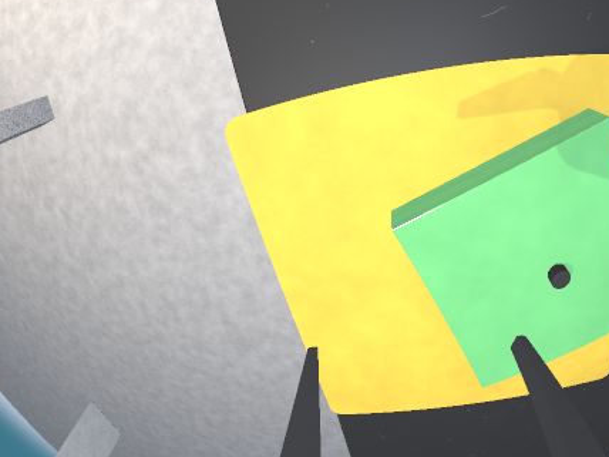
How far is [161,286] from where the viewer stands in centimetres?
144.1

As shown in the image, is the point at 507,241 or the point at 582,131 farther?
the point at 507,241

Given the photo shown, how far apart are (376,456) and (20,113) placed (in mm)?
1460

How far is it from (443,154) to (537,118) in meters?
0.088

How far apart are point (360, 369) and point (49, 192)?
5.031 ft

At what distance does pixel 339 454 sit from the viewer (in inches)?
72.03

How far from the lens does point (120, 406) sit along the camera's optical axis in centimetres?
210.2

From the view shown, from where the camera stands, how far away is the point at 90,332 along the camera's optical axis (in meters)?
1.739

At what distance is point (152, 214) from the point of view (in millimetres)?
1276

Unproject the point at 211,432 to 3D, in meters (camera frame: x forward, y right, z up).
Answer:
(1.972, -0.580, -1.243)

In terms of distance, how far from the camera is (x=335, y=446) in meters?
1.787

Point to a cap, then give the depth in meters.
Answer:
[558, 276], 0.259 meters

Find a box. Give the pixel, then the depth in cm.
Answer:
[520,235], 26.3 cm

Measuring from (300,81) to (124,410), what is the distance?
260.8 cm

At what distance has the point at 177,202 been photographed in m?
1.233

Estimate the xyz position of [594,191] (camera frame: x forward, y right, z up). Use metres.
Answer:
(0.231, 0.231, 0.034)

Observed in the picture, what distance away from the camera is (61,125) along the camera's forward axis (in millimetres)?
1171
